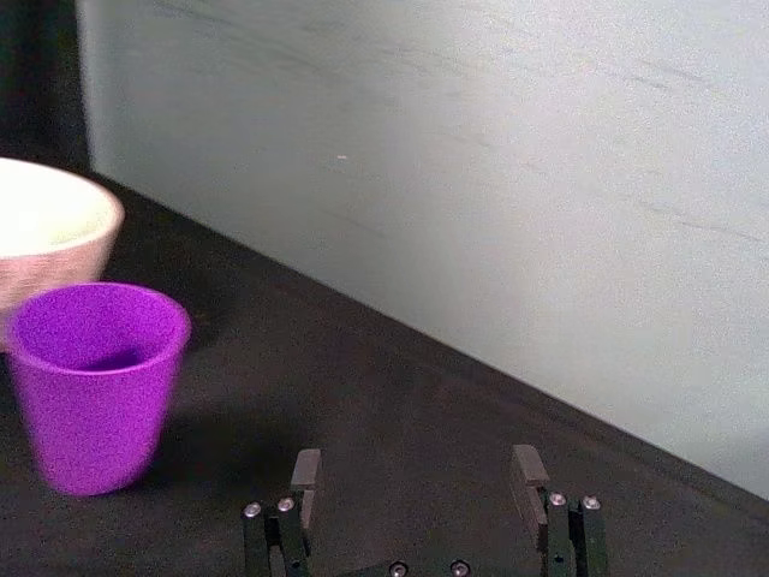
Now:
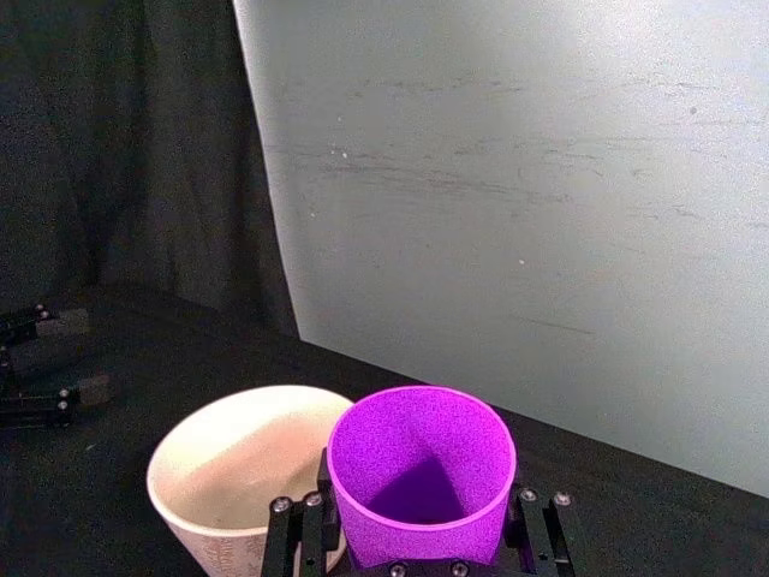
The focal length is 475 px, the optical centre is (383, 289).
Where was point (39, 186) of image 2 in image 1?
out of view
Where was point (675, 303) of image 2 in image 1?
[457, 222]
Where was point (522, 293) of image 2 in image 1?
[334, 188]
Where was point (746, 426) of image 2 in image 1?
[484, 334]
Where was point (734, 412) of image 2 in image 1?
[479, 322]
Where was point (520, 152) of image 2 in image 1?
[361, 44]
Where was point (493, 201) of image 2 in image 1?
[326, 88]
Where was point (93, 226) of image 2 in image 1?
out of view
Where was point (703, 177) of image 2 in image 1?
[502, 113]
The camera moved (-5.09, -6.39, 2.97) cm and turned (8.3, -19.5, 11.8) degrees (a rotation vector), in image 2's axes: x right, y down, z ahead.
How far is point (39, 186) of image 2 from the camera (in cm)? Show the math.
Match in image 1: out of view, so can't triangulate
Estimated depth ~ 72.3 cm
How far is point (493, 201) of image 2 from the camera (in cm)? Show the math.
Match in image 1: (326, 88)
Lens distortion: small
With the camera's turn undone = (326, 88) rotated by (-8.3, 19.5, -11.8) degrees = (456, 163)
Disparity in y = 163 - 201 = -38 px
Pixels from centre = 163 - 289 = -126 px
Depth = (focal length * move down - pixels from centre * move ahead) / disparity = (475 * (-6.39) - (-126) * 2.97) / (-38) = (-3035.25 - (-374.22)) / (-38) = -2661.03 / (-38) = 70.0 cm
